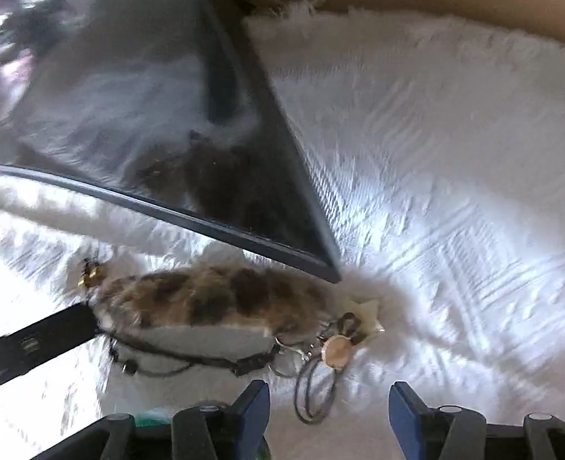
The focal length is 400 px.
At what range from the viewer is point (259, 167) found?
0.13 meters

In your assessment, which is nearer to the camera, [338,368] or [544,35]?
[544,35]

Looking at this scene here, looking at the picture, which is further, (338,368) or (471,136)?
(338,368)

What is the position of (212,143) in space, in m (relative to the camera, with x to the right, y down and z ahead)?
(-0.023, -0.028, 0.132)

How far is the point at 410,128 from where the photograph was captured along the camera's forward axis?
0.20 meters

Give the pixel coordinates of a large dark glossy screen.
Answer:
(146, 131)

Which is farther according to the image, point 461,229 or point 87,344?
point 87,344

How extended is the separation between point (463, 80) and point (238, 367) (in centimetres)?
19.3

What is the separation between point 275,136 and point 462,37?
0.12 metres

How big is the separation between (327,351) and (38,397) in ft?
0.78

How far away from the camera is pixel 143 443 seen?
7.6cm

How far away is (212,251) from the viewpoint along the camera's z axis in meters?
0.26

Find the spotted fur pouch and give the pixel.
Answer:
(212,302)

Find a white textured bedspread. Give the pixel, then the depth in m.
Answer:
(514, 186), 0.177 m

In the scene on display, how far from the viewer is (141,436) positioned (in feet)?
0.25

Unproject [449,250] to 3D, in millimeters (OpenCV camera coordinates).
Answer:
(87, 9, 205)

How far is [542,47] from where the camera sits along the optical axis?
0.16m

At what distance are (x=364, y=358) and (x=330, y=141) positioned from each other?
125 mm

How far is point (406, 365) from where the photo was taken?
0.698 feet

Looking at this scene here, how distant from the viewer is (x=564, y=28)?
15.4 centimetres
